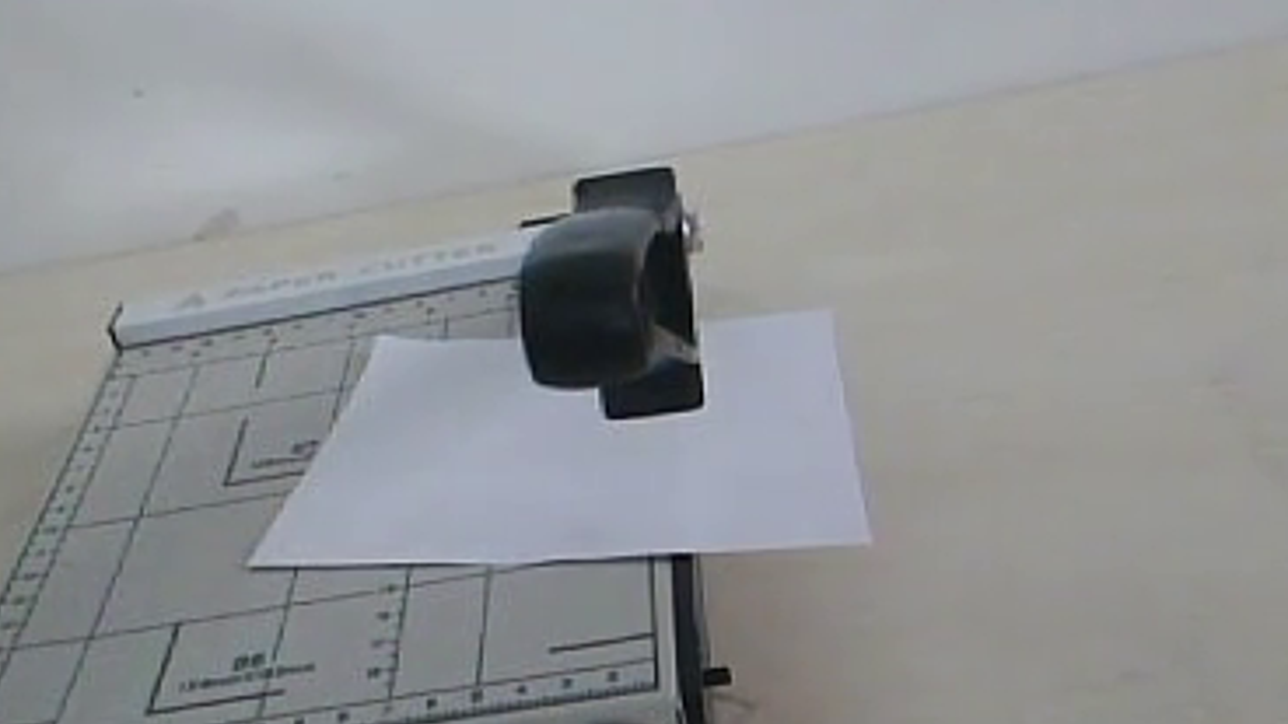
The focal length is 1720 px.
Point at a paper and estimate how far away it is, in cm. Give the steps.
Position in the image: (456, 463)
Edge pixels: (317, 458), (848, 427)
Size in pixels = sqrt((848 - 317)^2 + (458 - 427)^2) = 532 px
Physical size: about 14.5 cm
Depth = focal length * physical size / size in pixels = 1720 * 14.5 / 532 = 46.9 cm
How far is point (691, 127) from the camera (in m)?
0.685
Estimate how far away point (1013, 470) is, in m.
0.465
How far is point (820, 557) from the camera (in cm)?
45.0
